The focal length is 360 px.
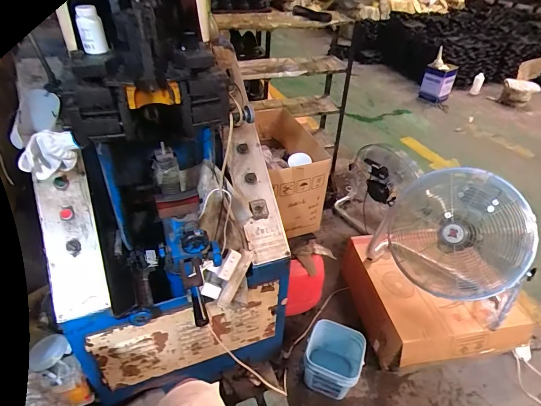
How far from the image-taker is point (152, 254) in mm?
1102

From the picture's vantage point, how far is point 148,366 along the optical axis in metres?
1.122

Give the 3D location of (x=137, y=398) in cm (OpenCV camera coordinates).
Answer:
(-44.3, 65.1, 118.9)

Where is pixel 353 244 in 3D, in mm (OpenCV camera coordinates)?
(399, 198, 1705)

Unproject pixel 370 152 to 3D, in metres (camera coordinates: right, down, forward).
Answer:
(0.579, -0.296, 2.077)

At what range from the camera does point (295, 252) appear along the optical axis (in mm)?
1554

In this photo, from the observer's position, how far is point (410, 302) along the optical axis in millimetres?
1493

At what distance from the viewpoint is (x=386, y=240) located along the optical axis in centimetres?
166.6

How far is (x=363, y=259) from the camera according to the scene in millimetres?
1655

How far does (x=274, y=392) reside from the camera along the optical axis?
1.296 m

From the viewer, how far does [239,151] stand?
1126mm

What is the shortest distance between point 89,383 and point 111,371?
10.7cm

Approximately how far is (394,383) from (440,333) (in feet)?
0.907

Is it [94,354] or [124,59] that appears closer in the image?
[124,59]

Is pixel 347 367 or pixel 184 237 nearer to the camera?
pixel 184 237

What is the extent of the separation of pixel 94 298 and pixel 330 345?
0.955 m

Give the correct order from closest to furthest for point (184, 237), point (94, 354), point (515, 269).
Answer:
1. point (184, 237)
2. point (94, 354)
3. point (515, 269)

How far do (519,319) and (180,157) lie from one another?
4.724ft

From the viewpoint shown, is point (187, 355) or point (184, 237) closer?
point (184, 237)

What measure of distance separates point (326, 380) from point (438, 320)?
0.517 m

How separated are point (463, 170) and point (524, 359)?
852 millimetres

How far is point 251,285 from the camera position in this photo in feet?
3.588

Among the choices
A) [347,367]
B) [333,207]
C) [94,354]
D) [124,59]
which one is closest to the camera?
[124,59]
